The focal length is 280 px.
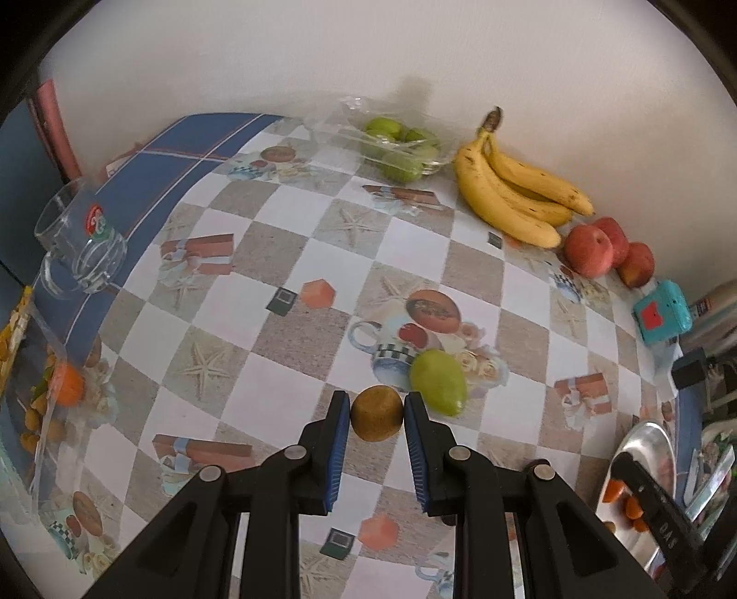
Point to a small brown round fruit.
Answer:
(376, 413)

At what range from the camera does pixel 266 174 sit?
0.967 feet

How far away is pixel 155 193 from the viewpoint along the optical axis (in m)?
0.27

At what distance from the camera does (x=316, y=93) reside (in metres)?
0.34

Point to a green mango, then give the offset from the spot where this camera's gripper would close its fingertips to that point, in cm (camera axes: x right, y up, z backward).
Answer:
(438, 382), offset (4.6, -0.6, -6.1)

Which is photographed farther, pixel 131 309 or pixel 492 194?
pixel 492 194

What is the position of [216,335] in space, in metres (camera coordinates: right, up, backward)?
(-0.133, -0.009, -0.213)

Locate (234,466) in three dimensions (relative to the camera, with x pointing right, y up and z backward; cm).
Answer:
(-10.3, -10.6, -17.4)

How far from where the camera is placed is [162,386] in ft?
0.61

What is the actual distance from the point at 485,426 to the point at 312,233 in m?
0.24

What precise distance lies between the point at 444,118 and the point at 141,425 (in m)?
0.52

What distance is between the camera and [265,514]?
0.167 feet

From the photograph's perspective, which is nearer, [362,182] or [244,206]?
[244,206]

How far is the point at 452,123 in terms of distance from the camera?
327mm

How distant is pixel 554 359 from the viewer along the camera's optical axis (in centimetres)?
24.8

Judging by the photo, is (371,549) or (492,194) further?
(492,194)

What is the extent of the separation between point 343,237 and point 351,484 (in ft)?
0.72

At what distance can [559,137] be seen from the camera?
0.28m

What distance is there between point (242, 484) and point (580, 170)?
0.51 m

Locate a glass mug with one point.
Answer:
[78,243]
